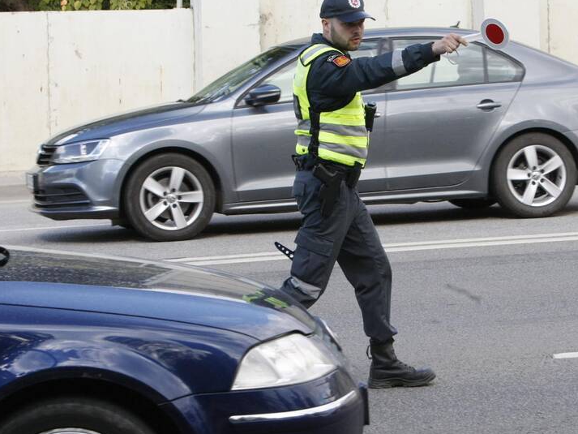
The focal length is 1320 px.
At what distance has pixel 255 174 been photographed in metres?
10.3

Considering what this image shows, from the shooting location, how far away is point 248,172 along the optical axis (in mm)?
10285

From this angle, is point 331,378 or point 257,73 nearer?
point 331,378

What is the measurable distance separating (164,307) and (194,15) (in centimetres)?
1353

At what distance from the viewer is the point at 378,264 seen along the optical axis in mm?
5958

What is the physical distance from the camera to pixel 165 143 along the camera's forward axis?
1019cm

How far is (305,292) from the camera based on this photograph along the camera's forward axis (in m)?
5.80

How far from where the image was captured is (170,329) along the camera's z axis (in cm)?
376

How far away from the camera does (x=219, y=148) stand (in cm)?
1025

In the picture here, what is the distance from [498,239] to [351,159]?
4280 mm

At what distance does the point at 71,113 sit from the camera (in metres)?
16.8

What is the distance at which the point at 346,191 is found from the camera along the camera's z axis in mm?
5873

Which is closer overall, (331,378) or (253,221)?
(331,378)

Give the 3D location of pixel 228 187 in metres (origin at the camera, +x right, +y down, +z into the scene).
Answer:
(-0.47, -0.23, 10.31)

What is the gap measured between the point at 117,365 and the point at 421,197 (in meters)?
7.07

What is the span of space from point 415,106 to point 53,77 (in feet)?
24.4

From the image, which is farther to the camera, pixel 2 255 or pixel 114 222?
pixel 114 222

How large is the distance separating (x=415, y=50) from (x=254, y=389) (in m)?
2.10

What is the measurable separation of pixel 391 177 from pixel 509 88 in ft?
4.10

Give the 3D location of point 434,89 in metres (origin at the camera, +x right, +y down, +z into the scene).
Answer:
(1.16, -1.02, 10.50)

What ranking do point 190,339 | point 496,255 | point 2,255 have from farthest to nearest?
point 496,255
point 2,255
point 190,339

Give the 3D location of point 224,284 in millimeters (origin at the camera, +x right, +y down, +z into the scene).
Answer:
(-216, 227, 4467)

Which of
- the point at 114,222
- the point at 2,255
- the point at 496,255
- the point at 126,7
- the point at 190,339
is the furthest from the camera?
the point at 126,7
